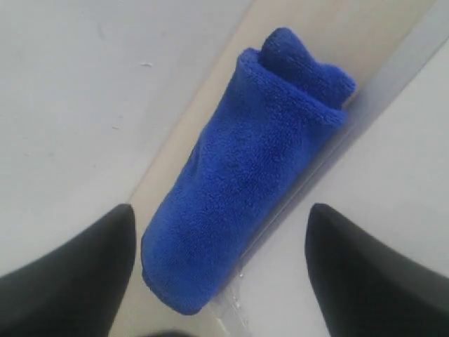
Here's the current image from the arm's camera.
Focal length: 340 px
<question>how far ahead along the gripper direction is the blue cloth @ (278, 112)
Use cm. A rough figure will do.</question>
<answer>5 cm</answer>
<question>Tell me whether the blue cloth is above or below the gripper axis in the wrist view, and how far.
[A] down: 4 cm
[B] up: 4 cm</question>
<answer>B</answer>
<question>how much do we shift the wrist sideways to center the fingers on the blue cloth
[A] left: 2 cm
[B] right: 2 cm</question>
<answer>B</answer>
